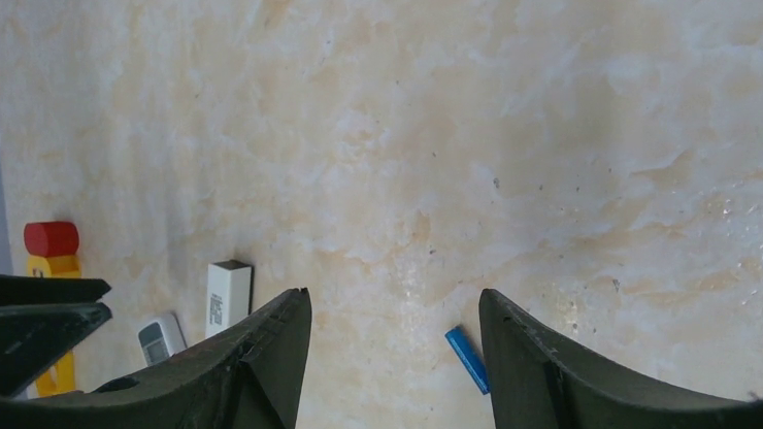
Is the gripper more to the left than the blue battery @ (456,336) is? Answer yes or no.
yes

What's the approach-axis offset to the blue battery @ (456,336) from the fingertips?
About 4.9 cm along the axis.

